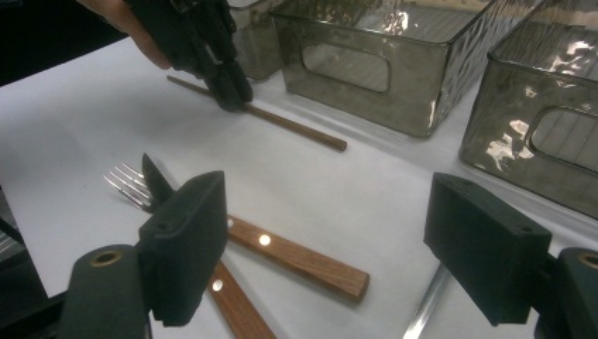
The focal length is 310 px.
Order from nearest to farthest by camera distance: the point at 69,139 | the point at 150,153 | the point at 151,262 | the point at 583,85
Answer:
the point at 151,262 < the point at 583,85 < the point at 150,153 < the point at 69,139

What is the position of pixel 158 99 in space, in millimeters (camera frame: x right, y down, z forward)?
(-153, -76, 334)

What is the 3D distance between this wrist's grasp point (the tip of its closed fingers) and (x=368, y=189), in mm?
105

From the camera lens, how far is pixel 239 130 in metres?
0.277

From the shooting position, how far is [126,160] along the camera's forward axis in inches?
10.56

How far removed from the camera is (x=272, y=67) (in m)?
0.330

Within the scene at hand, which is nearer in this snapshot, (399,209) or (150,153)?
(399,209)

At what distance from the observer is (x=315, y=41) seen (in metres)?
0.241

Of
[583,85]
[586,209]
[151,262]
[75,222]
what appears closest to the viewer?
[151,262]

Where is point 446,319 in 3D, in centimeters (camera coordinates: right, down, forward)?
(7.2, 7.3, 14.8)

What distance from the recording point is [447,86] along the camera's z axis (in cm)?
21.3

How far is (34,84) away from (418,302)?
513 mm

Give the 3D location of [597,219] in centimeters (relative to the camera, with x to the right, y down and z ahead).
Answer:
(16.6, 2.8, 17.0)

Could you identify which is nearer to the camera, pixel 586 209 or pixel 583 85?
pixel 583 85

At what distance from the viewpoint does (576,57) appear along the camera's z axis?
284 millimetres

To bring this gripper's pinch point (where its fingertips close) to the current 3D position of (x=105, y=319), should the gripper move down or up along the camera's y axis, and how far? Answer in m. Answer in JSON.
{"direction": "down", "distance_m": 0.016}

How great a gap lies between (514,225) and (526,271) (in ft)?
0.033

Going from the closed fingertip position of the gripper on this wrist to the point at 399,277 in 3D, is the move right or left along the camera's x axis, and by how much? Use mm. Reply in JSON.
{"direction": "right", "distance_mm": 46}

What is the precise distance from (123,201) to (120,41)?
351mm

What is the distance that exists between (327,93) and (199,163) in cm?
12.5

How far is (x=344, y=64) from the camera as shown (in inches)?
12.67

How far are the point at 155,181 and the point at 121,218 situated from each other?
35 millimetres

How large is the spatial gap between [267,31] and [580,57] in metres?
0.293

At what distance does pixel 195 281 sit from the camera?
0.235 feet

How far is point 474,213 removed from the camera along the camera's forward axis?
0.255 feet

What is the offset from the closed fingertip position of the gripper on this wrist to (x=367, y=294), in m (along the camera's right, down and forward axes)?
(0.028, 0.060, 0.050)
